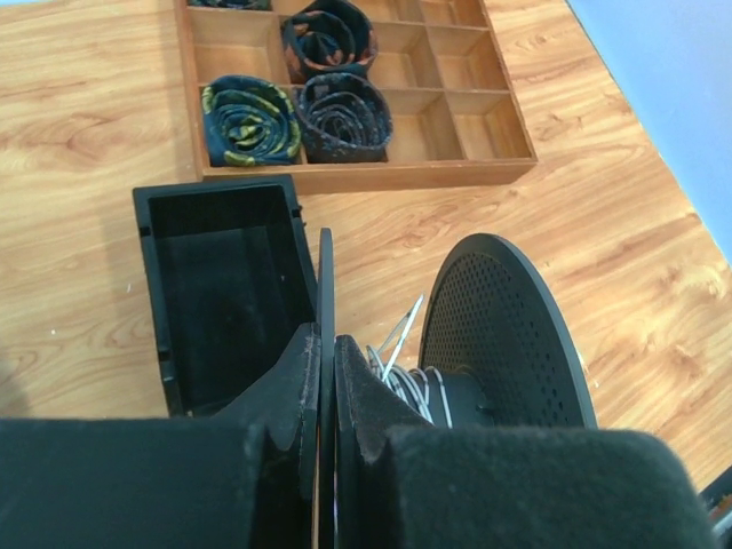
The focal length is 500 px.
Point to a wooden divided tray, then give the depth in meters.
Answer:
[478, 170], 0.520 meters

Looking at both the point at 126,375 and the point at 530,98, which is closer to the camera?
the point at 126,375

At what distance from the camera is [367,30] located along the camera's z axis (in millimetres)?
469

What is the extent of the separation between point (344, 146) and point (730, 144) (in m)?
0.57

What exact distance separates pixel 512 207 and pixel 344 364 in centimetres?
49.4

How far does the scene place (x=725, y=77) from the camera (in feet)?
2.19

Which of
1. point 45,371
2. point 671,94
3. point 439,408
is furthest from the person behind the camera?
point 671,94

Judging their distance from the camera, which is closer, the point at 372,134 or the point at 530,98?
the point at 372,134

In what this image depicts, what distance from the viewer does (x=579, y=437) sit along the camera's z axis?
1.38 inches

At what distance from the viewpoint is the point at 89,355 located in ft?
1.20

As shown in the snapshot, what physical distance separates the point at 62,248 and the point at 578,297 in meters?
0.51

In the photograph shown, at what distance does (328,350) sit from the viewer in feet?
0.39

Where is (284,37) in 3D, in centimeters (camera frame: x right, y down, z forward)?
(-7.7, -22.3, 45.9)

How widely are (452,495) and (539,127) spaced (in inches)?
25.80

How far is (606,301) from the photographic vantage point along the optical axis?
572mm

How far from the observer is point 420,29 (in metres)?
0.54

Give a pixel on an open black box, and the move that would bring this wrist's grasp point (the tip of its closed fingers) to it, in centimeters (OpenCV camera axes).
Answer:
(228,276), offset (-10.9, -1.8, 27.5)

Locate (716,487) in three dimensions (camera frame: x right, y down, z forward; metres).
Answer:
(0.371, 0.227, 0.544)

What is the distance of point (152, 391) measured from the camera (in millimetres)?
375
